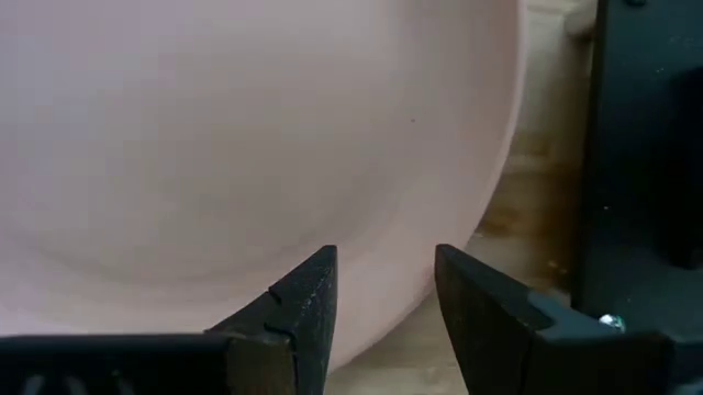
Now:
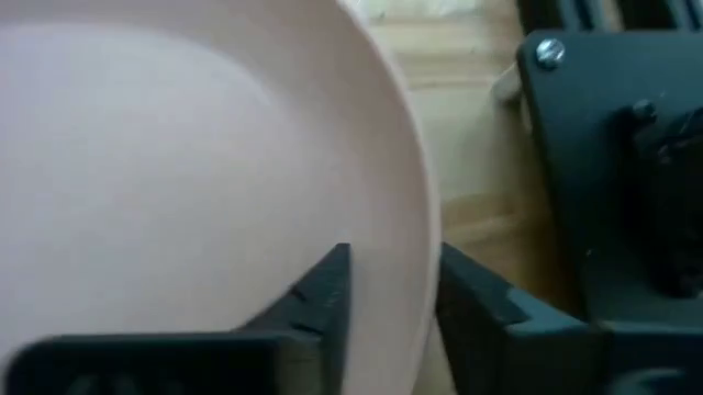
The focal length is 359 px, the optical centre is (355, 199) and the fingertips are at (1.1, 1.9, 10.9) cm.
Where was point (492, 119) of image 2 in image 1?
[555, 54]
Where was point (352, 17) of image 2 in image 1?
out of view
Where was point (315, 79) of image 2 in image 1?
out of view
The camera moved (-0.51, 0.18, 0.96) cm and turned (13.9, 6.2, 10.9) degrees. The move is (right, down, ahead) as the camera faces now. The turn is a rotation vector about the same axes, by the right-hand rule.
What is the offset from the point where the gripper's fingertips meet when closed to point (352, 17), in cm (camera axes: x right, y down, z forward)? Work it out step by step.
Match in image 1: out of view, so can't triangulate
Depth by eye ≈ 10.2 cm
Right of the camera = (x − centre x) × depth / focal length = (352 − 355) × 10.2 / 359 = -0.1 cm
Down from the camera = (y − centre y) × depth / focal length = (17 − 199) × 10.2 / 359 = -5.2 cm
Offset = (right, down, depth) − fingertips = (-0.1, -5.2, 10.2) − (1.1, 1.9, 10.9) = (-1.2, -7.1, -0.7) cm
Between the fingers? no
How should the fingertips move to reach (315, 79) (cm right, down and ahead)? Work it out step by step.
Match in image 1: out of view, so can't triangulate
Depth by eye ≈ 11.7 cm
Right of the camera = (x − centre x) × depth / focal length = (315 − 355) × 11.7 / 359 = -1.3 cm
Down from the camera = (y − centre y) × depth / focal length = (79 − 199) × 11.7 / 359 = -3.9 cm
Offset = (right, down, depth) − fingertips = (-1.3, -3.9, 11.7) − (1.1, 1.9, 10.9) = (-2.4, -5.8, 0.8) cm
Between the fingers? no
